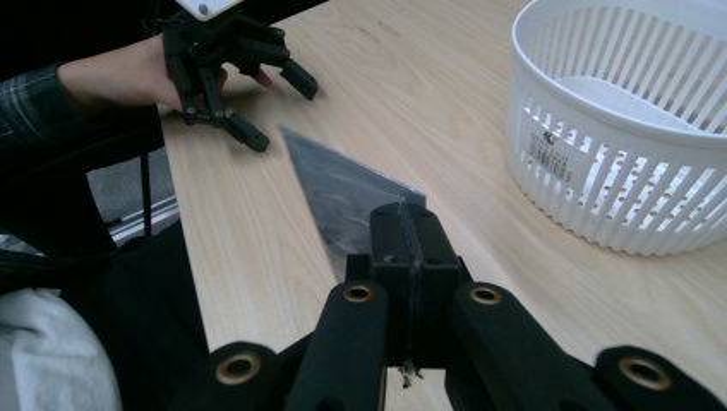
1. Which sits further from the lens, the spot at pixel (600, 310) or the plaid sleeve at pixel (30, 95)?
The plaid sleeve at pixel (30, 95)
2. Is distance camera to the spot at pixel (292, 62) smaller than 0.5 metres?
Yes
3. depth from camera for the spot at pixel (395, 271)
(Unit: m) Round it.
0.08 metres
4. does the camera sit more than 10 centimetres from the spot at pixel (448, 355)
No
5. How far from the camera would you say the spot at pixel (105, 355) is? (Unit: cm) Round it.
29 centimetres
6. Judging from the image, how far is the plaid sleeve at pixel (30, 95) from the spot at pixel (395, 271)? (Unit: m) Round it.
0.42 metres
